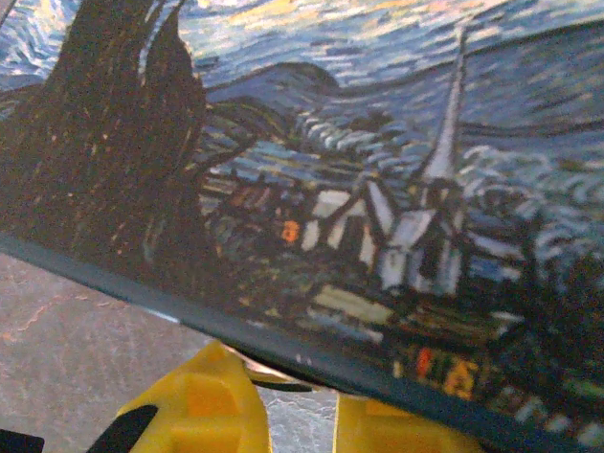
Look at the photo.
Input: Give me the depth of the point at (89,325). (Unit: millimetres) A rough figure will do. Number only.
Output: 267
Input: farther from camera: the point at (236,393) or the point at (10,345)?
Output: point at (10,345)
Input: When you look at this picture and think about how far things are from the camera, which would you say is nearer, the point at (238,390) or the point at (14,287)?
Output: point at (238,390)
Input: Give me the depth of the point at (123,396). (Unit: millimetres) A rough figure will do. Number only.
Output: 265
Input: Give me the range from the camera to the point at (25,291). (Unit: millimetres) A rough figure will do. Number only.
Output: 297
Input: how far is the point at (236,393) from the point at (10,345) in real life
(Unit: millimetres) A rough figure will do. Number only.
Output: 353
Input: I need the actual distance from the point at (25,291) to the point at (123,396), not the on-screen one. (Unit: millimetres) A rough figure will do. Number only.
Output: 120
